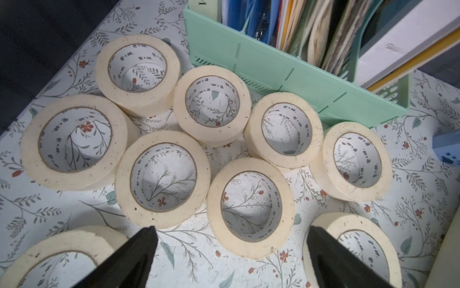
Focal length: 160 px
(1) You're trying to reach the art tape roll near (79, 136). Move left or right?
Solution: left
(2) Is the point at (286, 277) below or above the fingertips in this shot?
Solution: below
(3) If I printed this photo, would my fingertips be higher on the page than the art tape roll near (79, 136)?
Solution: no
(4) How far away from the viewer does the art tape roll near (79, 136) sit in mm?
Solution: 235 mm
